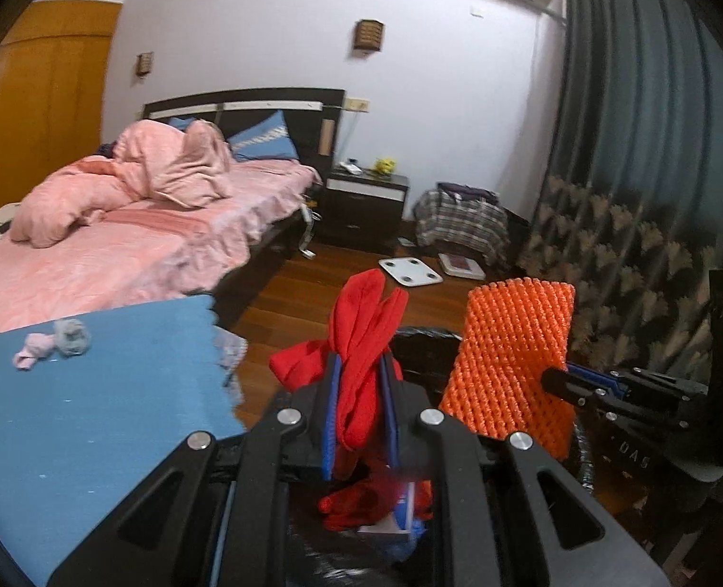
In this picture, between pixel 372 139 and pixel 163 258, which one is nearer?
pixel 163 258

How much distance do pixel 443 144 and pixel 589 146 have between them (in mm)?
997

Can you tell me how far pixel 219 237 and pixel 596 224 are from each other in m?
1.640

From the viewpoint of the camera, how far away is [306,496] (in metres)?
0.234

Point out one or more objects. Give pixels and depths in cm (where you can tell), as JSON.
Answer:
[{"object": "blue table", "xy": [95, 398]}, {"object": "orange sheet", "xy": [514, 359], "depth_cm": 18.0}, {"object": "crumpled red cloth", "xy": [365, 322], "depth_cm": 13.1}]

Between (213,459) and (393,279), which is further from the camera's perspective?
(393,279)

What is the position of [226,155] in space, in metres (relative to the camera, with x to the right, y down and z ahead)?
(-0.596, -0.612, 1.094)

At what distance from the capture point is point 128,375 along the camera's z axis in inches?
9.70

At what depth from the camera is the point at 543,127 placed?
157.2 centimetres

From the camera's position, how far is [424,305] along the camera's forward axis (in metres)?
1.415

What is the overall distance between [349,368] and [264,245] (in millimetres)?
1179

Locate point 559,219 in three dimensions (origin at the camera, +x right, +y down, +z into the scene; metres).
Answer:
(1.166, -0.431, 1.397)

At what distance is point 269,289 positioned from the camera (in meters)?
1.341

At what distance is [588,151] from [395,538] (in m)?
1.817

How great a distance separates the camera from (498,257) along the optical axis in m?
1.836

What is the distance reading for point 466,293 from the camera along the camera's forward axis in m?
1.582

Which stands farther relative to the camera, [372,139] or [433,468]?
[372,139]

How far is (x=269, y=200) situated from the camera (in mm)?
1234
